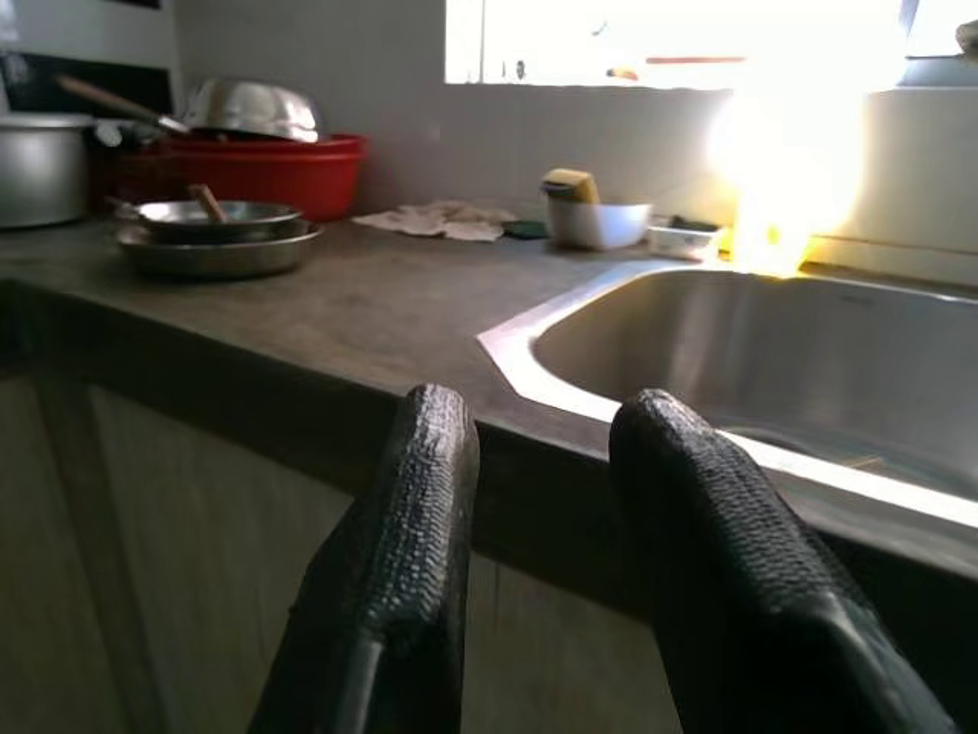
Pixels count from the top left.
What's the real length of the steel bowl at pixel (239, 106), longest dimension? No need to be exact.

About 168 millimeters

